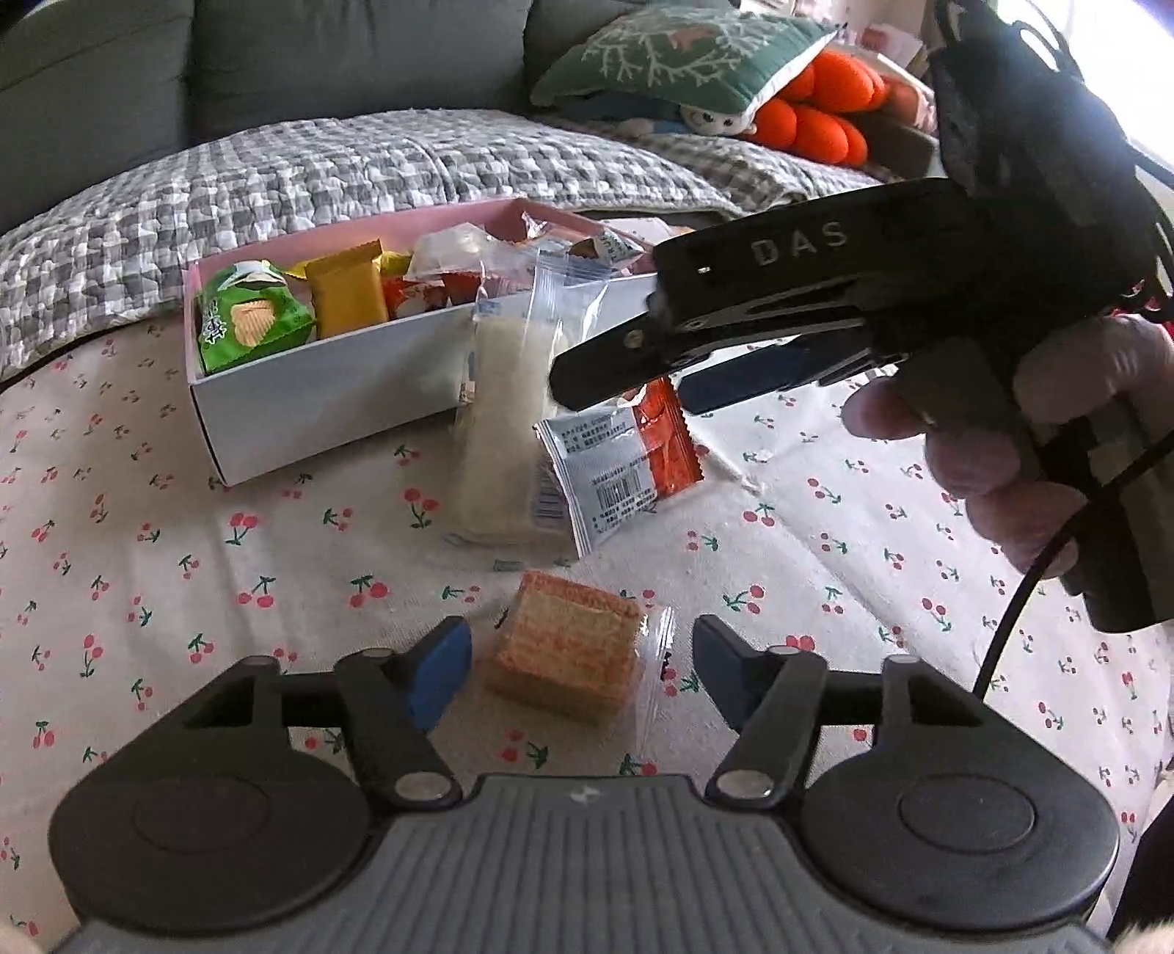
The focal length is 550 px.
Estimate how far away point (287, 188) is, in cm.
31.9
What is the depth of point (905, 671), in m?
0.082
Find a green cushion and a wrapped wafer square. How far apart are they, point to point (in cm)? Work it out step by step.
Green cushion: pixel (682, 52), depth ≈ 57.7 cm
Wrapped wafer square: pixel (560, 646), depth ≈ 14.1 cm
Gap across the image ≈ 69.1 cm
Depth gap = 57.7 - 14.1 = 43.6 cm
Straight-line distance = sqrt(gap across the image^2 + depth gap^2) = sqrt(69.1^2 + 43.6^2) = 81.7 cm
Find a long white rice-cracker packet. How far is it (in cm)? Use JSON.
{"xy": [507, 434], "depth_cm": 18.7}
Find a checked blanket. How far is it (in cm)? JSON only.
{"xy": [412, 169], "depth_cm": 36.6}
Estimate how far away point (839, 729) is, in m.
0.155
